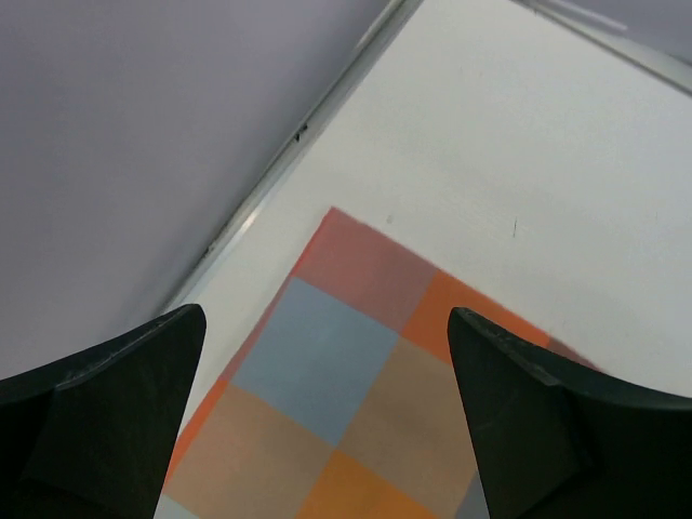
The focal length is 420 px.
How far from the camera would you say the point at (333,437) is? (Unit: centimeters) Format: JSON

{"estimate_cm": 33.7}

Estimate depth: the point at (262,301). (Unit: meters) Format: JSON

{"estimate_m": 0.365}

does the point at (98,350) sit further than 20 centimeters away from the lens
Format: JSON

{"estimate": false}

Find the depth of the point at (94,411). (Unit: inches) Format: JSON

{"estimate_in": 3.3}

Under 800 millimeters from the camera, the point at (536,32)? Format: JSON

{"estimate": true}

